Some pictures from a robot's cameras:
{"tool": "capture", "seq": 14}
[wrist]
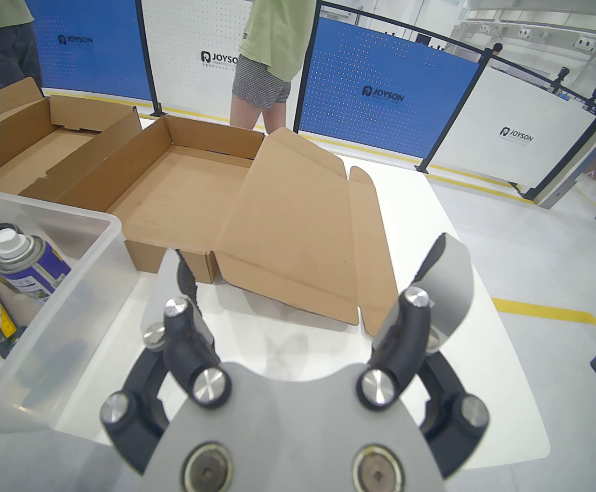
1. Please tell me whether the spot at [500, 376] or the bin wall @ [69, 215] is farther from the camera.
The spot at [500, 376]
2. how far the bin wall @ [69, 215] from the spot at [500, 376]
54.8 cm
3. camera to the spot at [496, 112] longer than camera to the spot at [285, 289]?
Yes
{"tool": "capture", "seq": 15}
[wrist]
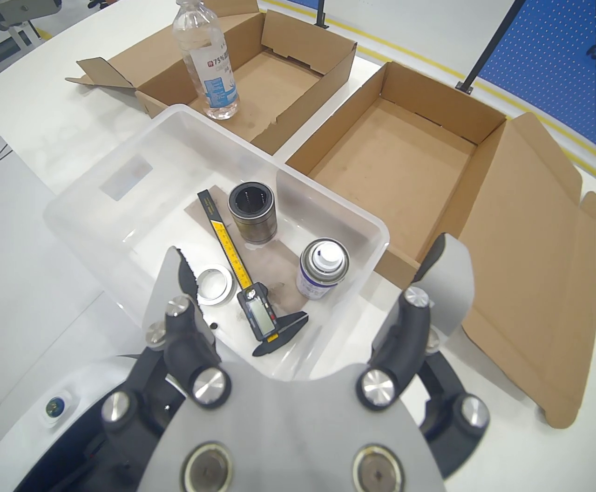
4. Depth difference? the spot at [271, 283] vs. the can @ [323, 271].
9.5 cm
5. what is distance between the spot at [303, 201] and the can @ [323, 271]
10.5 cm
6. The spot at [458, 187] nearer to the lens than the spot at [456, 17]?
Yes
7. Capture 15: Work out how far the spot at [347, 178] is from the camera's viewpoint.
34.6 cm
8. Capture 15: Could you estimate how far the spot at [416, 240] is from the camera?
30.7 cm
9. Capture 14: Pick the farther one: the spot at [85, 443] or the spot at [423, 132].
The spot at [423, 132]
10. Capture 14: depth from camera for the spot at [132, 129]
44.6 cm
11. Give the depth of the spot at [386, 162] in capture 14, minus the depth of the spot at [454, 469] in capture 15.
233.4 cm
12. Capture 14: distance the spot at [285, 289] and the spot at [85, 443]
22.9 cm
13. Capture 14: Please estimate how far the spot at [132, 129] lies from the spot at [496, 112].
290.5 cm
